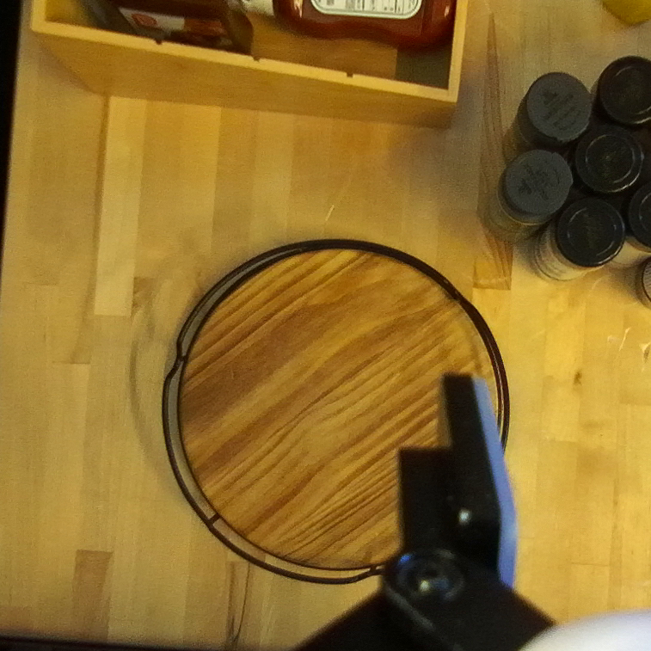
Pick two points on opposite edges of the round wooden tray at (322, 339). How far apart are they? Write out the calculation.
Physical size ≈ 24.5 cm
Edges: (206, 523), (440, 275)
Apparent size = √((440 − 206)² + (523 − 275)²) = 341 px
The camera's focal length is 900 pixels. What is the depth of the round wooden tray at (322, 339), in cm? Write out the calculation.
Depth = focal length × physical size / apparent size = 900 × 24.5 / 341 = 64.7 cm
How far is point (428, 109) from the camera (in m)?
0.63
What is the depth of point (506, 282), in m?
0.67
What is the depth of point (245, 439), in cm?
64.7
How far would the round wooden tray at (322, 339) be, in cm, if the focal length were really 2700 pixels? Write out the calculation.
Depth = focal length × physical size / apparent size = 2700 × 24.5 / 341 = 194.0 cm
